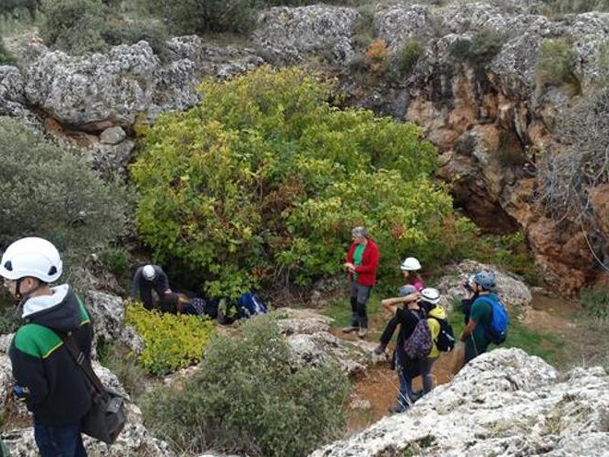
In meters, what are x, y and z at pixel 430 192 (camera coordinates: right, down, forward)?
(2.35, -0.67, 12.35)

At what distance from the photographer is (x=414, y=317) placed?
7008 mm

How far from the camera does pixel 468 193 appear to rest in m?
15.1

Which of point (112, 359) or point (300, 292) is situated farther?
point (300, 292)

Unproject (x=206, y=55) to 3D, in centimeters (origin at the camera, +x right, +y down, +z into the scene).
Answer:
(-240, -421, 1583)

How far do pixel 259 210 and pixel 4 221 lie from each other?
4935 mm

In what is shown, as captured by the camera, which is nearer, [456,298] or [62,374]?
[62,374]

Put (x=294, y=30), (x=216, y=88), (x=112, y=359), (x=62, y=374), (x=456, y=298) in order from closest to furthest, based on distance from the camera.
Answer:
(x=62, y=374) → (x=112, y=359) → (x=456, y=298) → (x=216, y=88) → (x=294, y=30)

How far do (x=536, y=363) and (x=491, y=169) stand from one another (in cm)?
932

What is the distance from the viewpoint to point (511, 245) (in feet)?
45.3

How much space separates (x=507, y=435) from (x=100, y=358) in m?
5.59

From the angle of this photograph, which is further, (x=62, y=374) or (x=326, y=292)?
(x=326, y=292)

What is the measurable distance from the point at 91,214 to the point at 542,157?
333 inches

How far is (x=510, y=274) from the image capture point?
12.7 meters

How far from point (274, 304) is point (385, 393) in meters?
3.60

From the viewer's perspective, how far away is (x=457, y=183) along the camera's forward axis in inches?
591

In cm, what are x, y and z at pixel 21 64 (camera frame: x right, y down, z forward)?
(-596, -346, 1348)

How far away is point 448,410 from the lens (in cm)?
441

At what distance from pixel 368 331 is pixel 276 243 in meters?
2.46

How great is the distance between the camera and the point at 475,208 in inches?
598

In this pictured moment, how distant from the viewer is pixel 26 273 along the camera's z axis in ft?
11.7

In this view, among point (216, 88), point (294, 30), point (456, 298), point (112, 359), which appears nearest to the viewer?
point (112, 359)

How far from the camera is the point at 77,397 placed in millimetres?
3750
